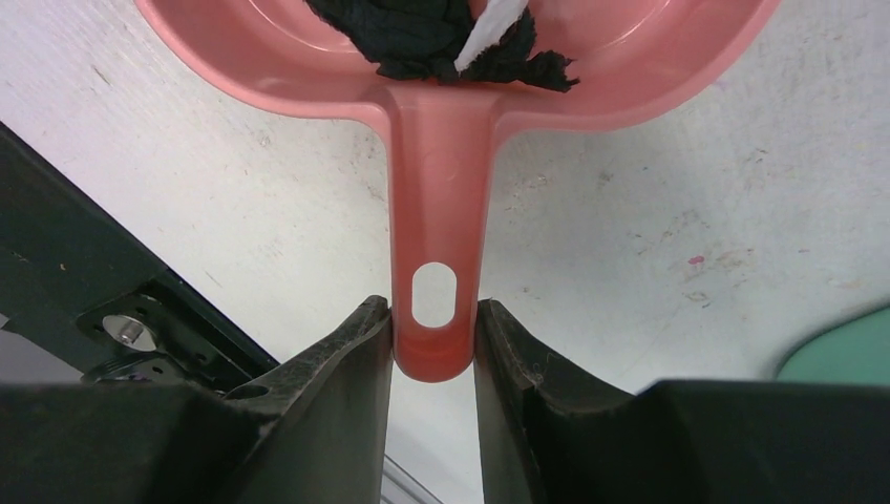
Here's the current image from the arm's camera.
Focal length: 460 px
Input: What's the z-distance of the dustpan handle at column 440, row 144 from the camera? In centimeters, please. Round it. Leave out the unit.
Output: 11
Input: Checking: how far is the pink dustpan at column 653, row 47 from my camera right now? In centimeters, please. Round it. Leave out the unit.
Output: 12
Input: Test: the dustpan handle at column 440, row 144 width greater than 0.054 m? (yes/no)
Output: No
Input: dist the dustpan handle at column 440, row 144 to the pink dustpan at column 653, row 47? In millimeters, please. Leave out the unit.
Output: 61
